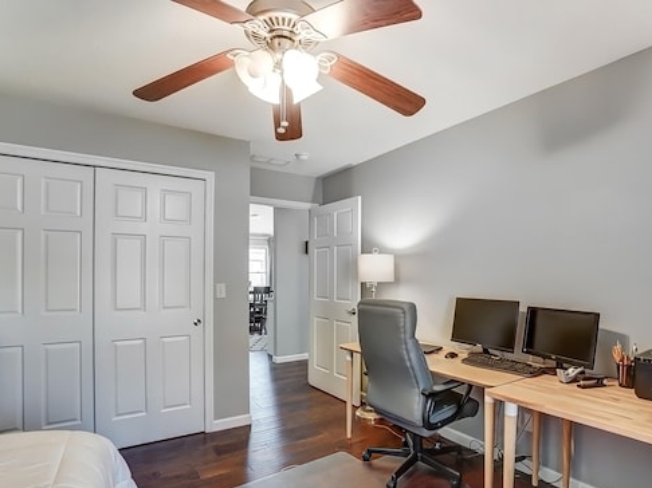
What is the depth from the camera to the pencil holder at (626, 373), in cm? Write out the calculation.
Opposite edges: (625, 363), (625, 387)
True size across the line of sight ≈ 12.5 cm
Size in the image = 387 - 363 = 24 px
Focal length ≈ 400 px
Depth = focal length × true size / size in the image = 400 × 12.5 / 24 = 208.3 cm
